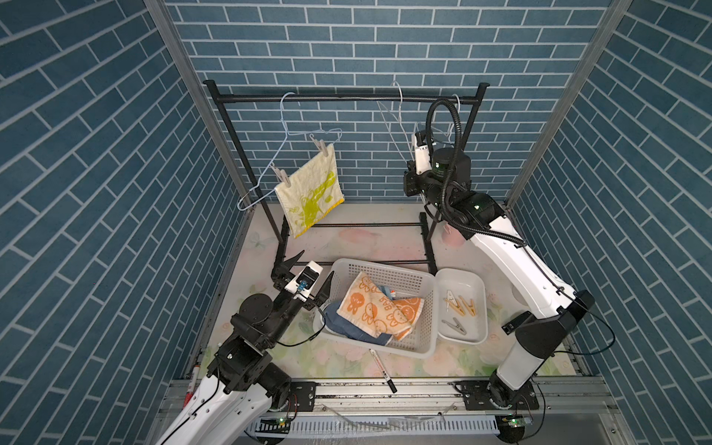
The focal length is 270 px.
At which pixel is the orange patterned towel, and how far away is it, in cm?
(367, 308), 82.4 cm
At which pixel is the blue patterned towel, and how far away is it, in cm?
(337, 323), 81.8 cm
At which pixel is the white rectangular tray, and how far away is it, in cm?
(462, 316), 90.0 cm
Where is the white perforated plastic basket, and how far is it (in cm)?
(409, 282), 91.9 cm
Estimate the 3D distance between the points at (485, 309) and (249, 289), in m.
0.80
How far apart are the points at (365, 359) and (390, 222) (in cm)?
55.9
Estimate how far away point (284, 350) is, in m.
0.83
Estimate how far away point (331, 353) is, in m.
0.83
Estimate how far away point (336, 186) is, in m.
0.96
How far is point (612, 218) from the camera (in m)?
0.75
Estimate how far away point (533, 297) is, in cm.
46.2
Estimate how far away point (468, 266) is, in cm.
103.3
